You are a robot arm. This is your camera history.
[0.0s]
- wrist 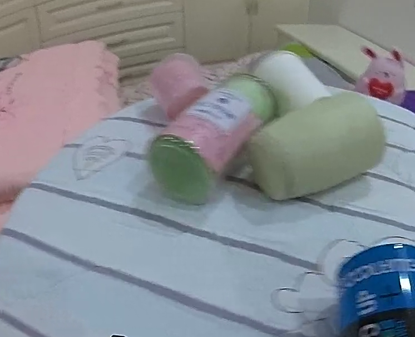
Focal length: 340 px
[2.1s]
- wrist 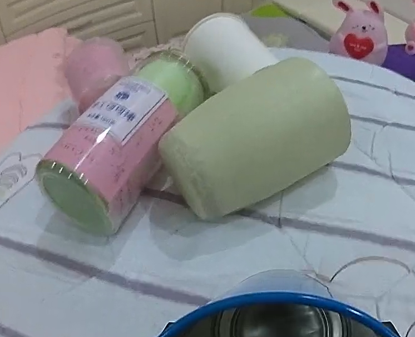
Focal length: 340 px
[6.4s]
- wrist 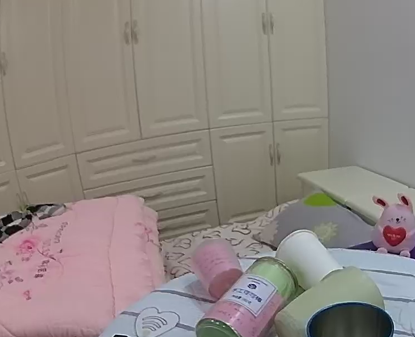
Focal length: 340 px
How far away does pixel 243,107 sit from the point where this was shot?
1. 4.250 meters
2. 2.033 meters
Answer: 2.
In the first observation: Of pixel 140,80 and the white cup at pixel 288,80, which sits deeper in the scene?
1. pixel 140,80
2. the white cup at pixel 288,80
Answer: 1.
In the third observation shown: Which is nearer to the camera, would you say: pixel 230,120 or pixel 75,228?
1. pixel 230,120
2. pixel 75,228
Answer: 2.
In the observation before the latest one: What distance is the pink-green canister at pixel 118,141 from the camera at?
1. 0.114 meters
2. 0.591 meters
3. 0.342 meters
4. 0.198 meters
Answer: 4.
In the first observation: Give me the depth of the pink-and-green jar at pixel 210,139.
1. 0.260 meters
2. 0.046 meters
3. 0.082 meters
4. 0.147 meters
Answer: 1.
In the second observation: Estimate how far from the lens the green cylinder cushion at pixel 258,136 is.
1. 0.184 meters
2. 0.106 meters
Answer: 1.
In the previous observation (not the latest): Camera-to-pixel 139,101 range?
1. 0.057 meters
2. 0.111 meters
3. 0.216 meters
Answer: 3.
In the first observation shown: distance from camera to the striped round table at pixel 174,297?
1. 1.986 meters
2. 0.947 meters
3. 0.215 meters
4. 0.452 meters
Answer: 3.
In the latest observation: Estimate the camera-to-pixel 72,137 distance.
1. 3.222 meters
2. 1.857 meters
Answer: 2.
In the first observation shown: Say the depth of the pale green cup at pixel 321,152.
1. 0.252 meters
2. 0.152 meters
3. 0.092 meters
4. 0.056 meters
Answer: 1.
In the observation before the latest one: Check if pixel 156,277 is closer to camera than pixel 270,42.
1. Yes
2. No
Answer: 1.
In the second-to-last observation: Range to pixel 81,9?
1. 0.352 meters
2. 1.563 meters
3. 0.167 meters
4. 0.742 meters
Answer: 2.
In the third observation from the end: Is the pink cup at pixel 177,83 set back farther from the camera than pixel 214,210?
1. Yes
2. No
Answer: 1.
